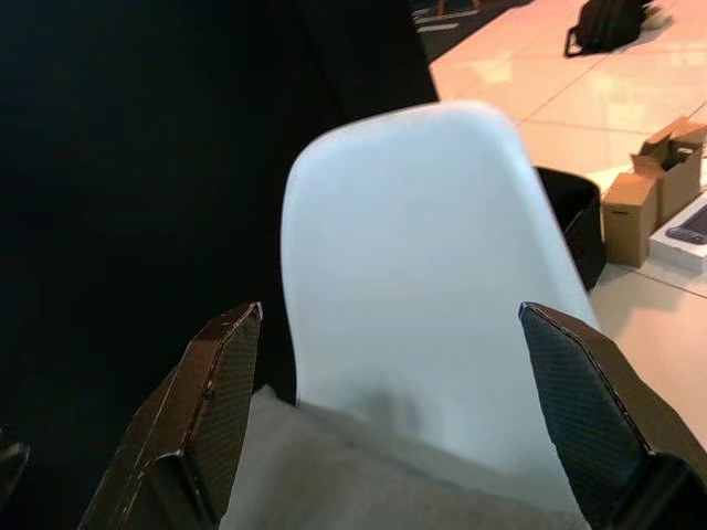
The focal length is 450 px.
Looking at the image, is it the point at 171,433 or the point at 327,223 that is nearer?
the point at 171,433

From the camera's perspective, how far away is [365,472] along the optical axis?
40.4 centimetres

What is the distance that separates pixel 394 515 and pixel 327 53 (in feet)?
1.603

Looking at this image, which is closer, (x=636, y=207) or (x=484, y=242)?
(x=484, y=242)

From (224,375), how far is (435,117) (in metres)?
0.319

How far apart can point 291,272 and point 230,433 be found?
1.456ft

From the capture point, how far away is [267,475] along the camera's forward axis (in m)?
0.429

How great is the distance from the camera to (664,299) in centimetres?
88.8

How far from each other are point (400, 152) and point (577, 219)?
59.1 cm

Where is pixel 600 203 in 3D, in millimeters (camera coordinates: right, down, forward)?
(485, -111, 890)

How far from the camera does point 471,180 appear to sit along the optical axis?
355 millimetres

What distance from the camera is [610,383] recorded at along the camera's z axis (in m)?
0.079

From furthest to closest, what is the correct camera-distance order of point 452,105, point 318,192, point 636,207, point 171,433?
point 636,207
point 318,192
point 452,105
point 171,433

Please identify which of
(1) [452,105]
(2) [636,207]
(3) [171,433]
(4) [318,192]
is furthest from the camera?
(2) [636,207]

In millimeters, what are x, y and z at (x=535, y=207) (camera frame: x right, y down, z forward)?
(135, -39, 337)

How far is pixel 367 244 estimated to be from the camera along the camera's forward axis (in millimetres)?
443

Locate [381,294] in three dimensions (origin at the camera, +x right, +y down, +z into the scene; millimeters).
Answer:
(28, 34, 450)

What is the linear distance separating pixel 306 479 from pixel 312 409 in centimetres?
9.3

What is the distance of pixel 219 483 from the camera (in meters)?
0.080

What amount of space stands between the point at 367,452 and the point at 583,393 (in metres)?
0.377

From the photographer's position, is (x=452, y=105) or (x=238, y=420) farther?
(x=452, y=105)

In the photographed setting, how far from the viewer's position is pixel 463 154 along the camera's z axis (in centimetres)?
35.4

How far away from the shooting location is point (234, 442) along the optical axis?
0.088 m
